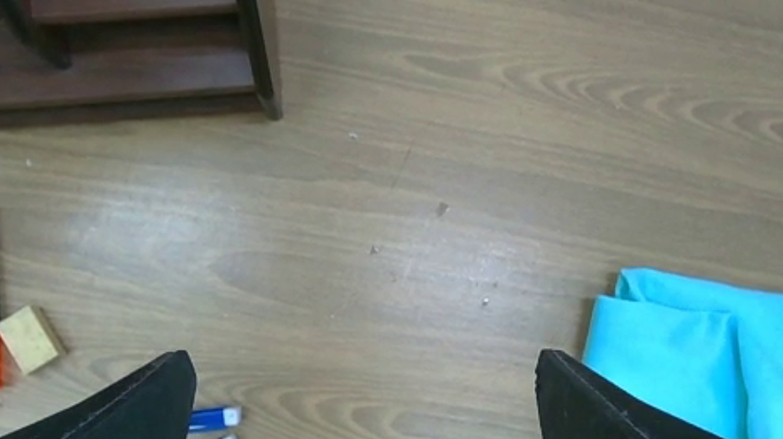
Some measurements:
Question: For the tan cube, is its width over 4 centimetres?
Answer: no

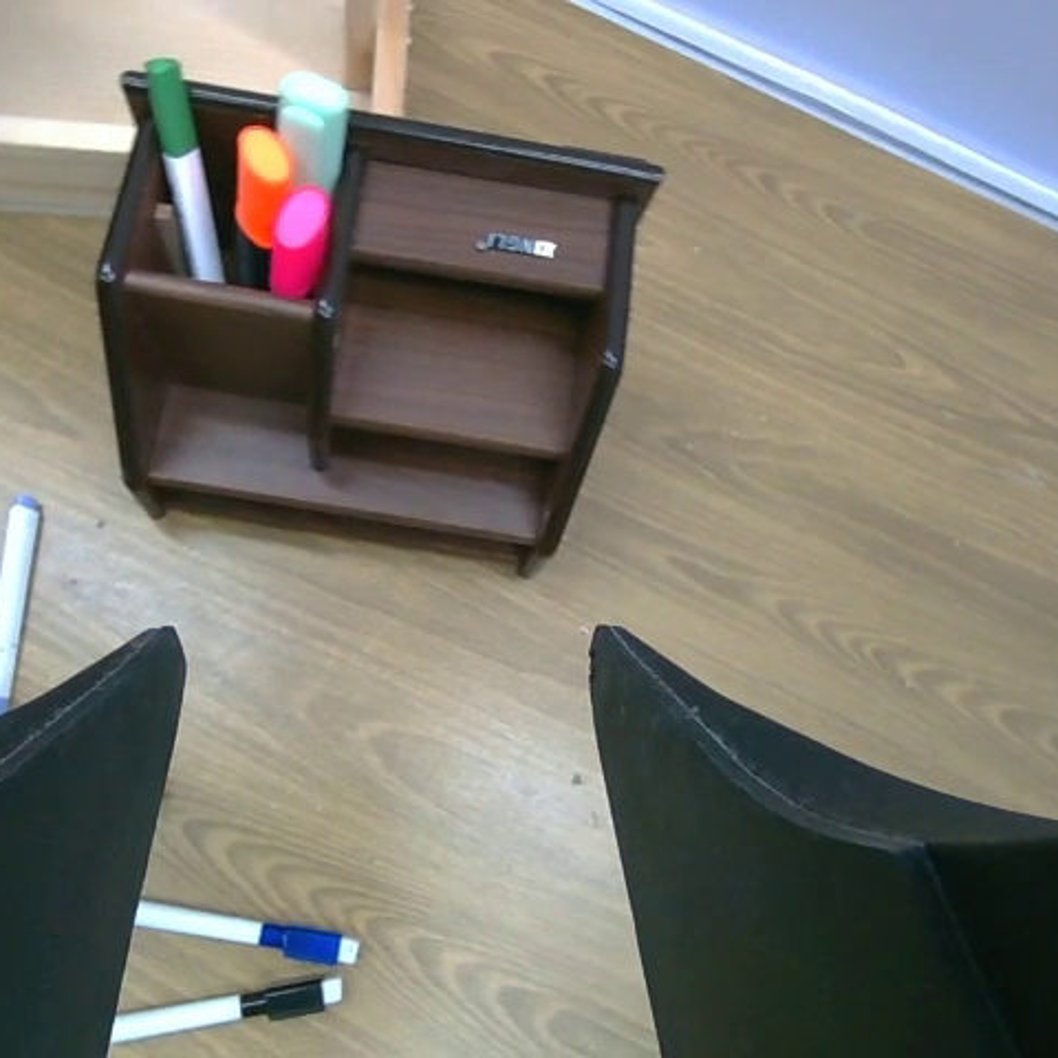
Question: For the pink cap, is its width over 0.86 centimetres?
Answer: yes

